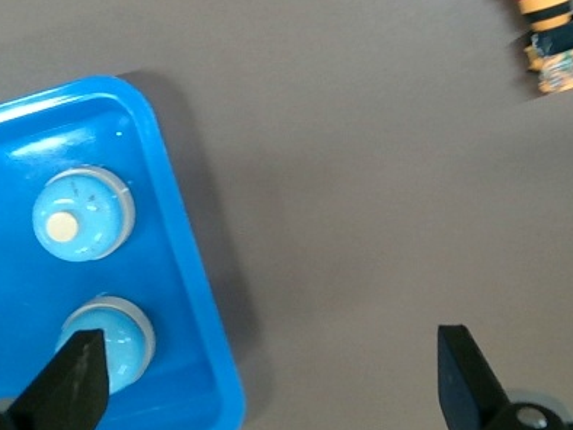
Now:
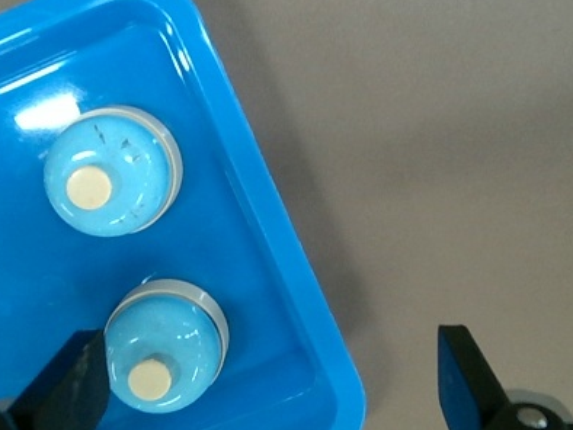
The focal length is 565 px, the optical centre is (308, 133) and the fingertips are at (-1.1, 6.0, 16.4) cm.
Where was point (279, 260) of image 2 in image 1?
[191, 293]
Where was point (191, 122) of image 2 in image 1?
[142, 184]
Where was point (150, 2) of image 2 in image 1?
[120, 102]
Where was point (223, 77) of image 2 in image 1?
[165, 159]
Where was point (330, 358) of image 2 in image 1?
[221, 371]
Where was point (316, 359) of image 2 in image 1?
[212, 371]
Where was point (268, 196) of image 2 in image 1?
[187, 246]
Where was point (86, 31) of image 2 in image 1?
[72, 114]
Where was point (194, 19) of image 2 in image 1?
[150, 118]
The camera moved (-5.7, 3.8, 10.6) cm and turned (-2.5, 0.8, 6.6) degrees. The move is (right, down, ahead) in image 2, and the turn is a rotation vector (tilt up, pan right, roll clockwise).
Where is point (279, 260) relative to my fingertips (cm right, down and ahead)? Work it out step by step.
In image 1: (191, 293)
Lens distortion: small
Corrected for the turn = (191, 293) rotated by (2.5, -0.8, -6.6) degrees = (202, 280)
Shift in x = 202 - 279 = -77 px
Pixels from centre = 202 - 308 = -106 px
Depth = (focal length * move right - pixels from centre * move ahead) / shift = (565 * (-5.7) - (-106) * 10.6) / (-77) = (-3220.5 - (-1123.6)) / (-77) = -2096.9 / (-77) = 27.2 cm
Right of the camera = (x - centre x) * depth / focal length = (279 - 308) * 27.2 / 565 = -1.4 cm
Down from the camera = (y - centre y) * depth / focal length = (260 - 133) * 27.2 / 565 = 6.1 cm
Offset = (right, down, depth) - fingertips = (-1.4, 6.1, 27.2) - (-1.1, 6.0, 16.4) = (-0.3, 0.1, 10.8) cm
Between the fingers? no
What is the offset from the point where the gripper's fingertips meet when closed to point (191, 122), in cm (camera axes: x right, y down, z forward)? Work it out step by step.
In image 1: (142, 184)
Lens distortion: small
Corrected for the turn = (142, 184) rotated by (2.5, -0.8, -6.6) degrees = (140, 179)
Shift in y = 179 - 122 = 57 px
Pixels from centre = 179 - 133 = 46 px
Depth = (focal length * move down - pixels from centre * move ahead) / shift = (565 * 3.8 - 46 * 10.6) / 57 = (2147 - 487.6) / 57 = 1659.4 / 57 = 29.1 cm
Right of the camera = (x - centre x) * depth / focal length = (191 - 308) * 29.1 / 565 = -6.0 cm
Down from the camera = (y - centre y) * depth / focal length = (122 - 133) * 29.1 / 565 = -0.6 cm
Offset = (right, down, depth) - fingertips = (-6.0, -0.6, 29.1) - (-1.1, 6.0, 16.4) = (-4.9, -6.6, 12.7) cm
Between the fingers? no
